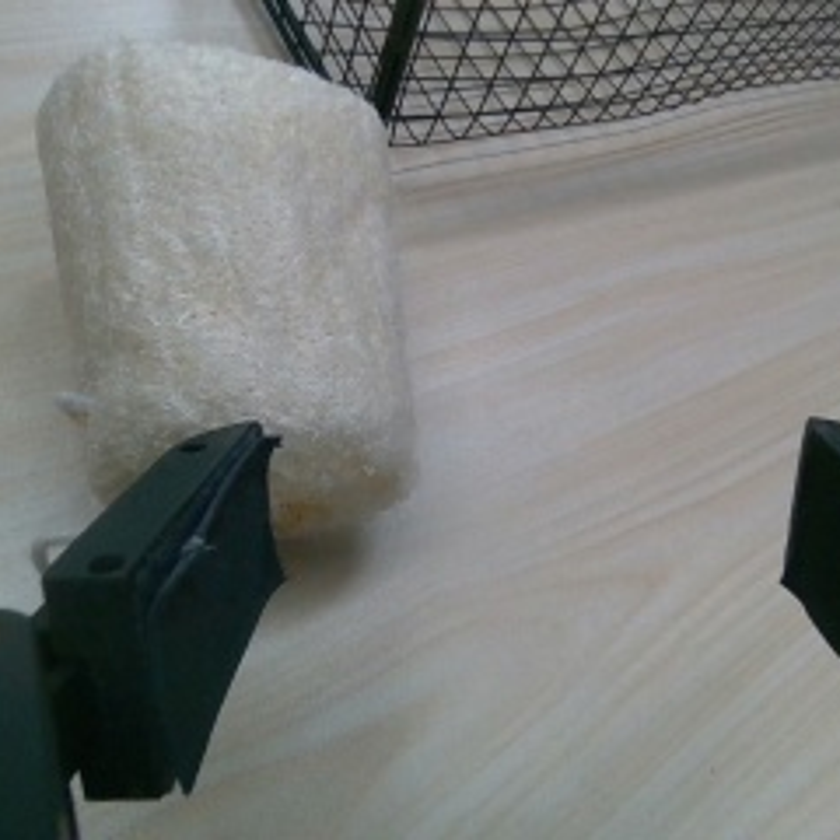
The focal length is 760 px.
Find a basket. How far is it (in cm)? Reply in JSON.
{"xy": [470, 68], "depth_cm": 25.1}
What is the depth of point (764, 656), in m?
0.19
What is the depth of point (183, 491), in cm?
7.7
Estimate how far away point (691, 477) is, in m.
0.21
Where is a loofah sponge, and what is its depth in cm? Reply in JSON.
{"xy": [215, 155], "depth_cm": 12.3}
